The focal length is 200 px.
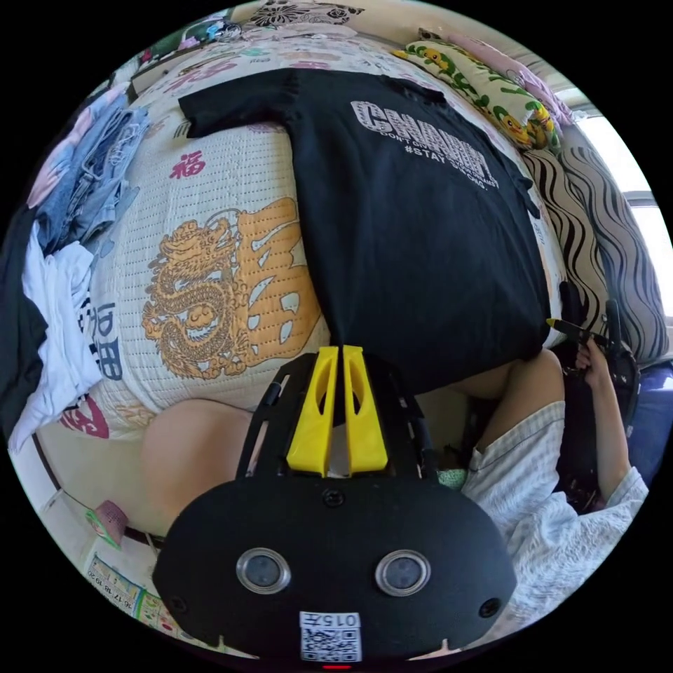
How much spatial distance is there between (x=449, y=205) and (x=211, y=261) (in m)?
0.343

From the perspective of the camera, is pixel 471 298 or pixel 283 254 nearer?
pixel 283 254

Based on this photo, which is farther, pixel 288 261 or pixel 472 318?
pixel 472 318

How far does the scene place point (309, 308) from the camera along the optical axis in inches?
8.09

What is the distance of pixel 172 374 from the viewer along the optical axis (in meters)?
0.171

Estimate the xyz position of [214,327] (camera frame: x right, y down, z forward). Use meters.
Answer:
(-0.133, -0.018, 0.183)

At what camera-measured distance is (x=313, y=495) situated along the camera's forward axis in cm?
4.6

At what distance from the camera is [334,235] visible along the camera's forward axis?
0.644ft

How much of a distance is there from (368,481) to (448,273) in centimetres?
27.3

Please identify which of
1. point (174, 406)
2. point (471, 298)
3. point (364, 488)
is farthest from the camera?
point (471, 298)

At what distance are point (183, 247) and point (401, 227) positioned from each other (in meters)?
0.262

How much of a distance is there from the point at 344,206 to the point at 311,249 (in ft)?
0.222

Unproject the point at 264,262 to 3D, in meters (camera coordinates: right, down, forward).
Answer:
(-0.080, -0.087, 0.190)

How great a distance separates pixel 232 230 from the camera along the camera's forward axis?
0.583 feet

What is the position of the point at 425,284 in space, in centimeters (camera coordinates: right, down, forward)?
(10.9, -7.6, 23.0)

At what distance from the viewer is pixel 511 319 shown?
0.931 feet

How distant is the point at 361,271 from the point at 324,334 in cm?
7.9

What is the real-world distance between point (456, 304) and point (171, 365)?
1.212 ft

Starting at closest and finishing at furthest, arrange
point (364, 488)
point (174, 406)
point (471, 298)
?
point (364, 488) < point (174, 406) < point (471, 298)

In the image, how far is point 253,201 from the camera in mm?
181

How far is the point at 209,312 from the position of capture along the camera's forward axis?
0.180 meters

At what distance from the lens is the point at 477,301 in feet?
0.837

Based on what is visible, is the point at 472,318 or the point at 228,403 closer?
the point at 228,403
